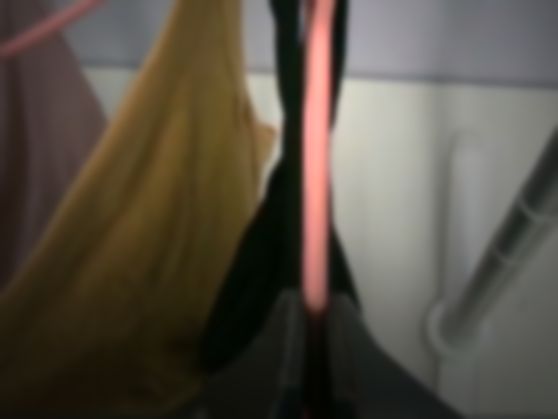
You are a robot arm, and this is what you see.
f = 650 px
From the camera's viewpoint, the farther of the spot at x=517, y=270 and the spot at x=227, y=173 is the spot at x=227, y=173.
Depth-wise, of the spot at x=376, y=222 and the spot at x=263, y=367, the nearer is the spot at x=263, y=367.
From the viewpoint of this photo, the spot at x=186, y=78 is 29.1 cm away.
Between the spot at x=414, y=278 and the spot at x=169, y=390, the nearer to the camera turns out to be the spot at x=169, y=390.
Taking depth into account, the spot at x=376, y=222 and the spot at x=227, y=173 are 24.9 cm apart.
